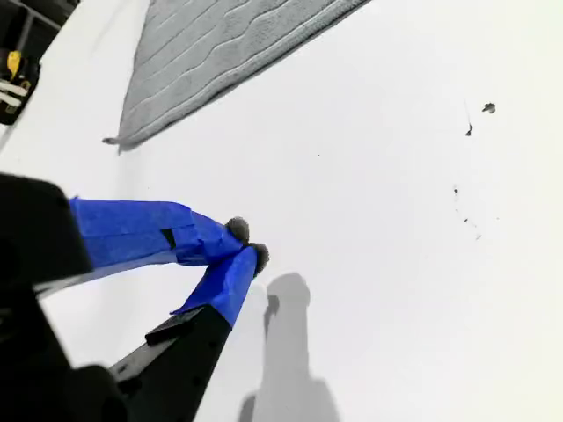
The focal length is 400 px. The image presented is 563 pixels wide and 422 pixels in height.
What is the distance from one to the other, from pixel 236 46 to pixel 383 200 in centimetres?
15.0

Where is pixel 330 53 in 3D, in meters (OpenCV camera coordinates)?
(0.021, -0.071, 0.180)

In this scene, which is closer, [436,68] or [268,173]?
[436,68]

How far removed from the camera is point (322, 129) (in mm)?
168

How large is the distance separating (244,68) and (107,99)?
21.2 centimetres

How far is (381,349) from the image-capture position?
12.1cm

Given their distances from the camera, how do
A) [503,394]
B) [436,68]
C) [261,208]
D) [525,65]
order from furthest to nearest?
[261,208]
[436,68]
[525,65]
[503,394]

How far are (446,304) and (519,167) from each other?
4.3cm

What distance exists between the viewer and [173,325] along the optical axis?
0.311 ft

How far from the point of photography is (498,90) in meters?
0.121

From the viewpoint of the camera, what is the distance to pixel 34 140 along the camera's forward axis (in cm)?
53.8

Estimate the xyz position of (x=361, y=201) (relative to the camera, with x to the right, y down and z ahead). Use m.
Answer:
(0.028, -0.003, 0.142)

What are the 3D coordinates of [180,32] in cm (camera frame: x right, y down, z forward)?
(-7.6, -13.0, 29.2)

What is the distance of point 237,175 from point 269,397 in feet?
0.340

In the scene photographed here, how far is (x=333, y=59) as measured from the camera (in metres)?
0.177

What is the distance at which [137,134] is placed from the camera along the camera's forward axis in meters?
0.294

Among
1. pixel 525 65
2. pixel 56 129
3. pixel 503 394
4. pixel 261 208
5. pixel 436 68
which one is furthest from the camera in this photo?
pixel 56 129

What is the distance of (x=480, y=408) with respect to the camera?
0.325 feet

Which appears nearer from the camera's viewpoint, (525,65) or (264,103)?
(525,65)

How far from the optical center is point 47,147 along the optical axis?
480 mm

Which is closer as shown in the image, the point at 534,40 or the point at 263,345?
the point at 534,40

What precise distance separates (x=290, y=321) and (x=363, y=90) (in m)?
0.094

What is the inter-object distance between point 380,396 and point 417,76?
10.7 centimetres
